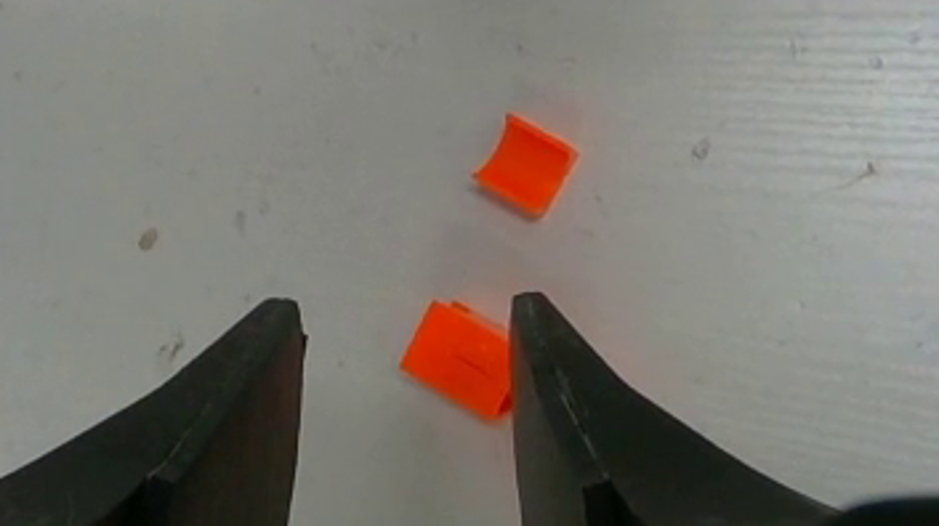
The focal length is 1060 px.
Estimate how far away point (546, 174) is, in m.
0.222
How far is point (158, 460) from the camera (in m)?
0.087
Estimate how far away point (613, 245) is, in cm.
21.9
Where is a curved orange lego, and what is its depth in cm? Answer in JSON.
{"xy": [528, 174], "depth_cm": 22.2}
